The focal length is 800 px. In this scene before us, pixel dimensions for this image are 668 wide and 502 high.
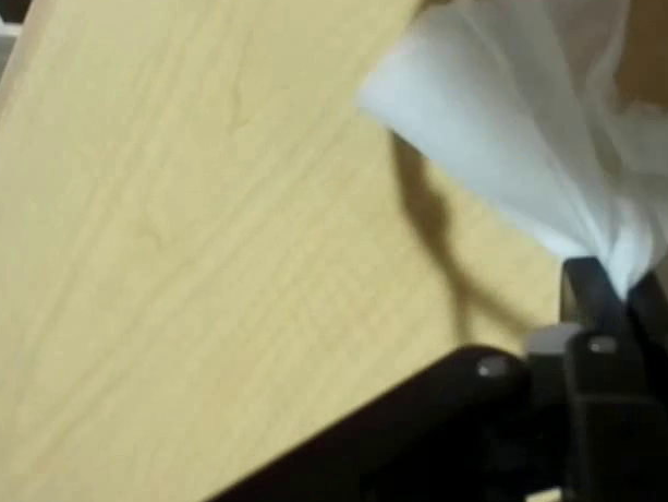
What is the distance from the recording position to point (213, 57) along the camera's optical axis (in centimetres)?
27.2

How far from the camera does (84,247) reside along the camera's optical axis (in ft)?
1.141

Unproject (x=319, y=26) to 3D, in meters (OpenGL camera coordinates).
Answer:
(-0.004, 0.065, -0.235)

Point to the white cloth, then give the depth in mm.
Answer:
(531,96), 151 mm

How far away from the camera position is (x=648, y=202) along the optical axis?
0.146m

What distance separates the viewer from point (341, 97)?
0.233 m

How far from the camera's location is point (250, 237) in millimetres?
272

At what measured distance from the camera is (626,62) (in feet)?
0.558

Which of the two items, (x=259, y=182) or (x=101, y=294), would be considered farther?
(x=101, y=294)

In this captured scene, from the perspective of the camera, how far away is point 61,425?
0.385 meters

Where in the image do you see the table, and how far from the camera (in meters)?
[128, 303], 0.331 meters

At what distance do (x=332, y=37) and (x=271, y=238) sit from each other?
0.224 feet

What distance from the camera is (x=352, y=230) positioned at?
0.781 feet

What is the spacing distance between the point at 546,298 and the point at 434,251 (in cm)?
3.6

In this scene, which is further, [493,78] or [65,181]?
[65,181]

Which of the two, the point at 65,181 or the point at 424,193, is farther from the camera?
the point at 65,181

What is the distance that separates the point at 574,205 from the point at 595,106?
2.0cm

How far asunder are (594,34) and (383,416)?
9.1 centimetres

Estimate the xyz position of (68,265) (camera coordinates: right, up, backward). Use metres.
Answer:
(-0.110, -0.006, -0.360)
